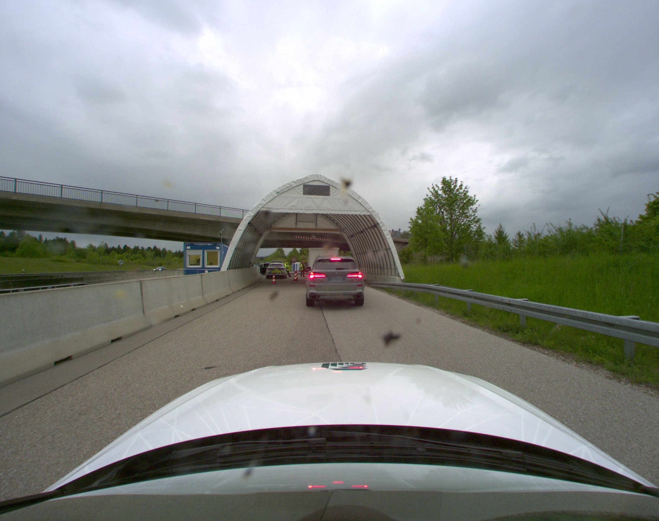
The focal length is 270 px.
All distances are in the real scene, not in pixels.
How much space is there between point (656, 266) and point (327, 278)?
27.6ft

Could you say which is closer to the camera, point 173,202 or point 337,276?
point 337,276

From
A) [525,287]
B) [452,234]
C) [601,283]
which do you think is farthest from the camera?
[452,234]

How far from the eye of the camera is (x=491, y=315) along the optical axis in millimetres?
6508

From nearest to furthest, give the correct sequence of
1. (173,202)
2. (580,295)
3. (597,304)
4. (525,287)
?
1. (597,304)
2. (580,295)
3. (525,287)
4. (173,202)

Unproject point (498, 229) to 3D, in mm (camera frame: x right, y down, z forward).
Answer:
(35682, -6481, 56162)

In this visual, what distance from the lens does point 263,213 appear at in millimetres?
19228

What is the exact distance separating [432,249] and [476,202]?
9820mm

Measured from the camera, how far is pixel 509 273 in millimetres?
10224

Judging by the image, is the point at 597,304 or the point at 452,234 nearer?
the point at 597,304

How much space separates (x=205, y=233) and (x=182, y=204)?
4.09 metres

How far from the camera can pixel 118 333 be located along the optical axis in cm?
576

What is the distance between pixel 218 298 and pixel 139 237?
32.4m

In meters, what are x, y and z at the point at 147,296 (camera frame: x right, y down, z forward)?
(-4.53, 0.88, 7.04)

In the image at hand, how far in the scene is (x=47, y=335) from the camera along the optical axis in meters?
4.45

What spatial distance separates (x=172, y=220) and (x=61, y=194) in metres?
8.25

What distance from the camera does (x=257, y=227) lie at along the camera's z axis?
20.7 m

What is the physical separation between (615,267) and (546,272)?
211 centimetres

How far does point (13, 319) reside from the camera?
13.1 ft

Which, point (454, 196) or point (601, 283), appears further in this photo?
point (454, 196)

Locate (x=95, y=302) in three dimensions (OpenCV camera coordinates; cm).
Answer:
(-449, 80, 544)

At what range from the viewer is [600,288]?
5626mm

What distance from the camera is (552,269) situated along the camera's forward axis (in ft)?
29.9
